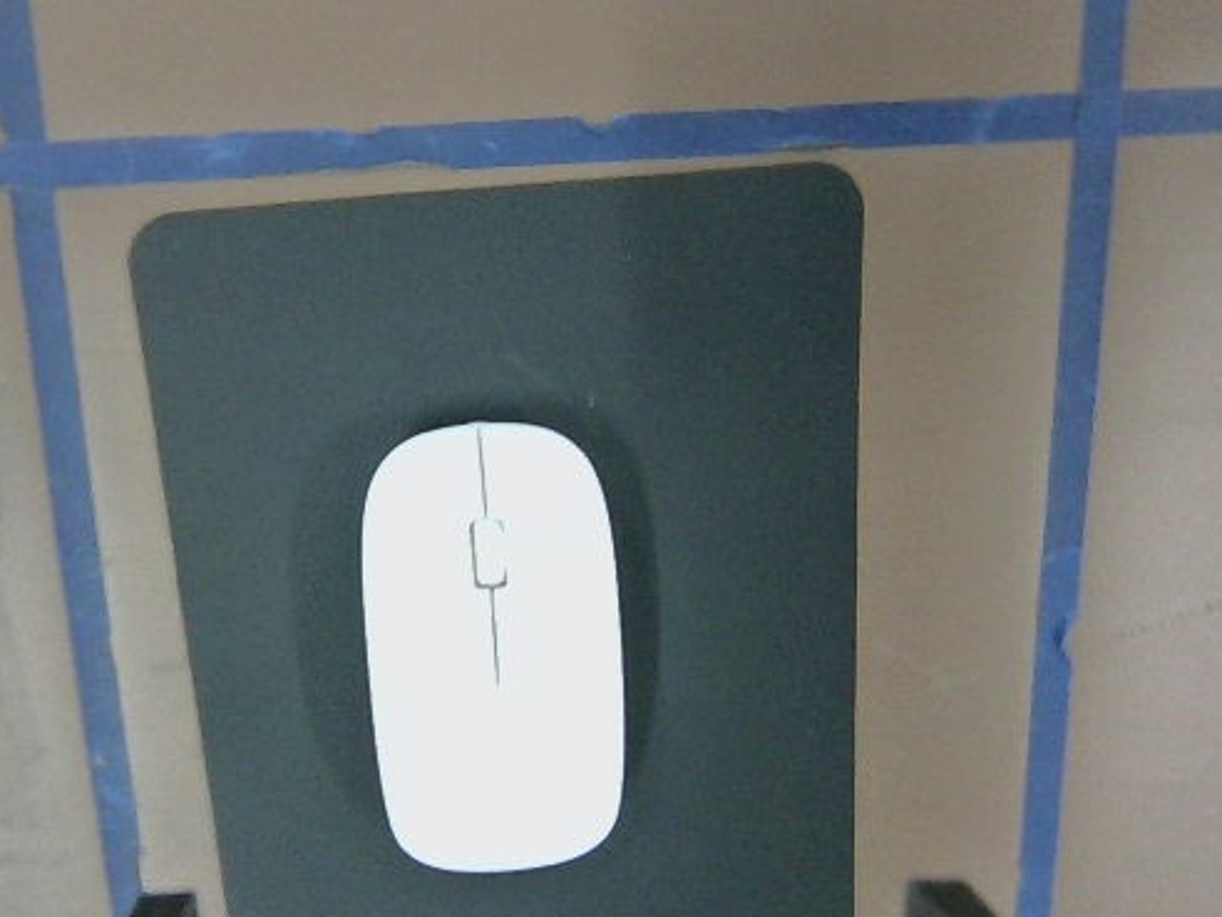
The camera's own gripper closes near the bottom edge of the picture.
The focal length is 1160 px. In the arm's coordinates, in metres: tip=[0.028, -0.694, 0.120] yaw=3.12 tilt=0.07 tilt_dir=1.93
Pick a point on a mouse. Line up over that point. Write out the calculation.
Mouse: pixel (490, 590)
Where the gripper would land: (500, 672)
Error right in the picture ≈ -0.002 m
Error up in the picture ≈ 0.019 m
Picture right, in the arm's axes = (cos(yaw), sin(yaw)) = (cos(3.12), sin(3.12)) = (-1.000, 0.022)
Picture up, in the arm's axes = (-sin(yaw), cos(yaw)) = (-0.022, -1.000)
Move = error right × picture right + error up × picture up = -0.002 × (-1.000, 0.022) + 0.019 × (-0.022, -1.000) = (0.002, -0.019) m
Target = tip + move = (0.028, -0.694) + (0.002, -0.019) = (0.030, -0.713) m
Length of the move = √(0.002² + (-0.019)²) = 0.019 m
Lined up to begin with (within 0.02 m)? 0.019 < 0.02, so yes
